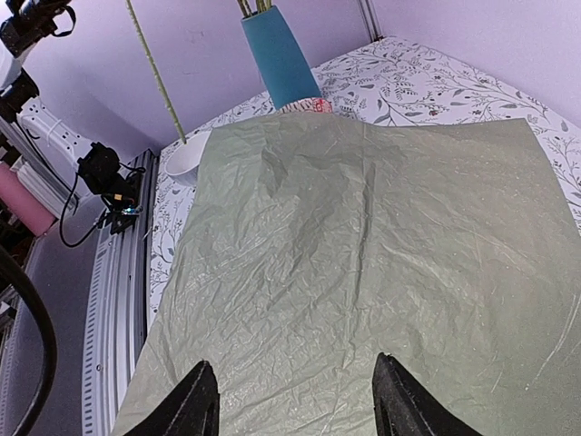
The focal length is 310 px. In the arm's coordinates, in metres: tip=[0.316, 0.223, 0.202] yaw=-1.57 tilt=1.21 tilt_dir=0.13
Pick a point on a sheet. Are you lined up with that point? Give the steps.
Sheet: pixel (343, 241)
Going straight down, the gripper lands at: (370, 415)
Error right in the image ~ -0.005 m
Error up in the image ~ 0.193 m
Image right, in the arm's axes = (cos(yaw), sin(yaw)) = (cos(-1.57), sin(-1.57)) = (0.001, -1.000)
Image up, in the arm's axes = (-sin(yaw), cos(yaw)) = (1.000, 0.001)
Move = error right * image right + error up * image up = -0.005 * (0.001, -1.000) + 0.193 * (1.000, 0.001) = (0.193, 0.005) m
Goal = tip + move = (0.316, 0.223) + (0.193, 0.005) = (0.509, 0.228) m
Distance to move = sqrt(0.193**2 + 0.005**2) = 0.193 m
Lined up (within 0.02 m)? 0.193 >= 0.02, so no
